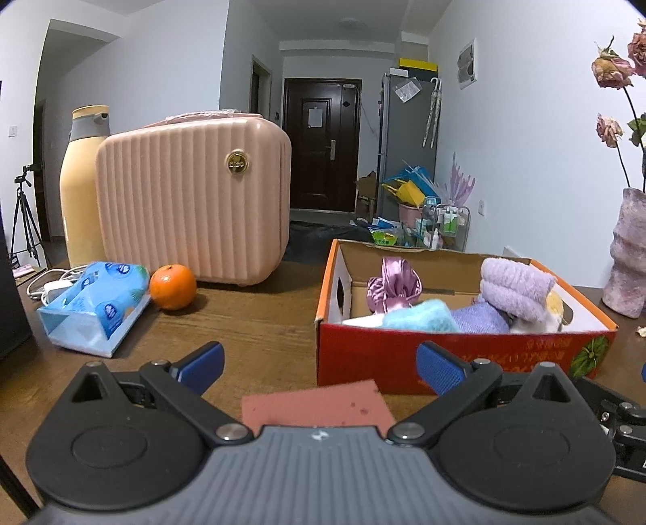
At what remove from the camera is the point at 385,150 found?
8.942 feet

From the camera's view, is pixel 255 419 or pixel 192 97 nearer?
pixel 255 419

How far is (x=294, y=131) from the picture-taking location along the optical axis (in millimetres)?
4399

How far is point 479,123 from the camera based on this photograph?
1608 millimetres

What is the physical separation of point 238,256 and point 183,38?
2.936 m

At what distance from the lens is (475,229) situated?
5.743 feet

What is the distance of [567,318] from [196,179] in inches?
20.69

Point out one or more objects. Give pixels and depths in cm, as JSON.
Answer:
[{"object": "pink satin pouch", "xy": [393, 286], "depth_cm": 34.7}, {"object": "pink ribbed case", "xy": [194, 198], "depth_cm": 37.1}, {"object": "orange", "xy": [173, 286], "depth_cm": 34.2}, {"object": "red-orange cardboard box", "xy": [510, 347], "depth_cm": 21.5}, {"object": "pink sponge", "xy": [317, 404], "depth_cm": 19.5}, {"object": "light blue cloth", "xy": [420, 317], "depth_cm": 22.3}]

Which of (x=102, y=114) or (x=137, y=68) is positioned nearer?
(x=102, y=114)

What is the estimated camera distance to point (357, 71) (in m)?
3.893

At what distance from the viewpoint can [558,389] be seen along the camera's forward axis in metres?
0.072

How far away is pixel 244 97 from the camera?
2805mm

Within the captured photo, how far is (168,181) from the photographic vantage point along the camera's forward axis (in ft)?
1.191

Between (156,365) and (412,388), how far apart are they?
215 millimetres

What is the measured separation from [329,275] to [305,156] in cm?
460.1

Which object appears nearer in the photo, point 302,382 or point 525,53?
point 302,382

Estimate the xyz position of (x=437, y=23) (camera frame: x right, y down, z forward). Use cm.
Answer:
(123.0, -261.7, 223.0)

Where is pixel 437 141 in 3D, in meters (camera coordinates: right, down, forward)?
(1.144, -1.263, 2.622)
